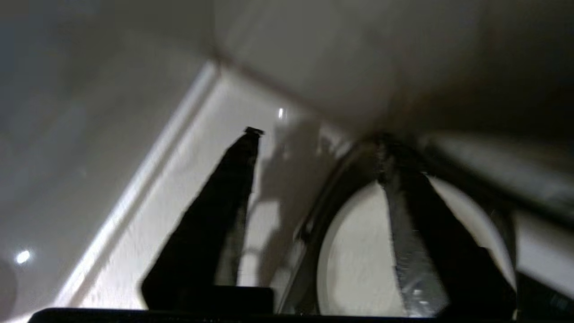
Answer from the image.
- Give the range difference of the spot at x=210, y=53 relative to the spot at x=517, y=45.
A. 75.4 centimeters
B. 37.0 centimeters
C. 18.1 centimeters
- C
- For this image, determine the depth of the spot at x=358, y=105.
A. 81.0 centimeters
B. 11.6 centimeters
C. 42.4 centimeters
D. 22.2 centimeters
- C
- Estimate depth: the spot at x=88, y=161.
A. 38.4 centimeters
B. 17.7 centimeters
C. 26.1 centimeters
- C
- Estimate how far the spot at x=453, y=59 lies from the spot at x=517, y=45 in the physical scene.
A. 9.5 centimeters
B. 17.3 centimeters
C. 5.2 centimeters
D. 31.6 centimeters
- C
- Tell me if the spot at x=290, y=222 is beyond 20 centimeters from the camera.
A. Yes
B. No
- A
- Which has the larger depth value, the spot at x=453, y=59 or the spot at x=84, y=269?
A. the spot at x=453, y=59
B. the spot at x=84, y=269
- B
